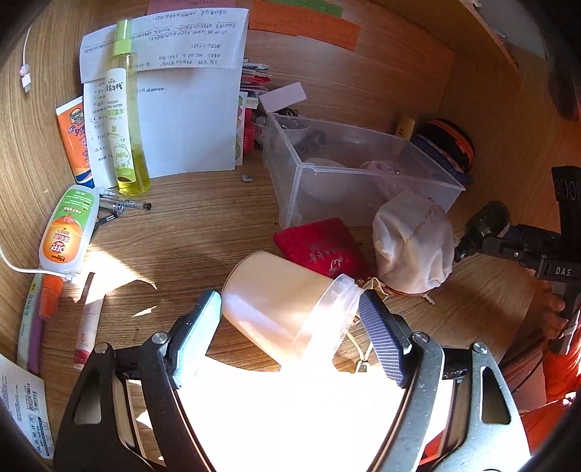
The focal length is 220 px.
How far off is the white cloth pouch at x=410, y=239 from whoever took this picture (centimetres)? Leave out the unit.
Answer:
16.3
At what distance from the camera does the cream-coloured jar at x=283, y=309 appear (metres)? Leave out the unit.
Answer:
0.095
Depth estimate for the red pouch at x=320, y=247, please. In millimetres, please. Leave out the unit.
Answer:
190
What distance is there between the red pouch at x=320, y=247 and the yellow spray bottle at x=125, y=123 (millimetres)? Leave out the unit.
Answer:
238
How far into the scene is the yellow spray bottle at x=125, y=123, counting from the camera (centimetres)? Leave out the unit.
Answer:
16.5
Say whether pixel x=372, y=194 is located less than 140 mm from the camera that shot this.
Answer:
No.
